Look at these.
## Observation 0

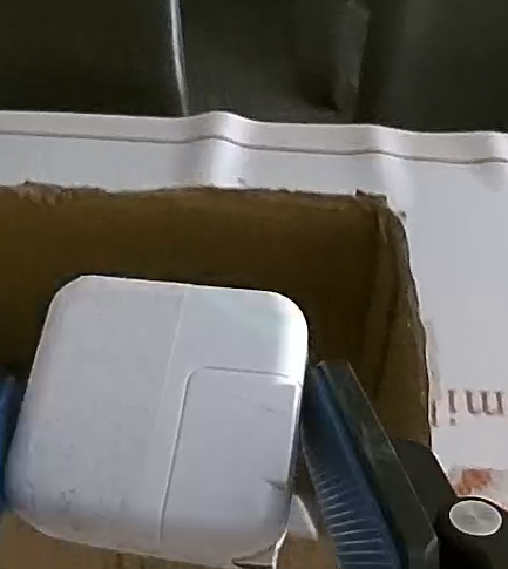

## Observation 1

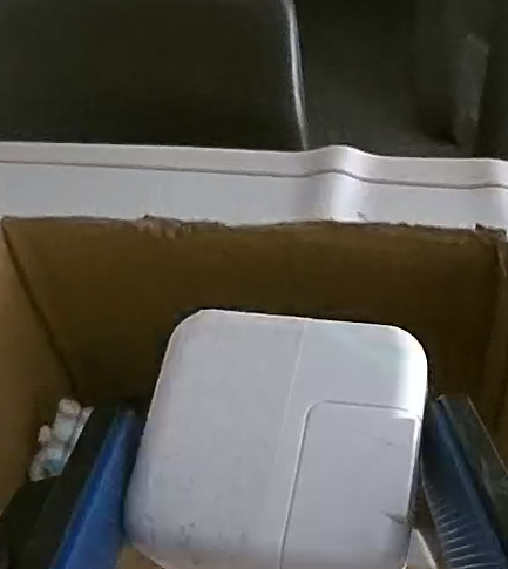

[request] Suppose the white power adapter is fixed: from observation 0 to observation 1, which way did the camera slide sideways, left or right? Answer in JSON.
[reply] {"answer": "left"}
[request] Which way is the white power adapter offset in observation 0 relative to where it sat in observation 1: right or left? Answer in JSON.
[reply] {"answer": "left"}
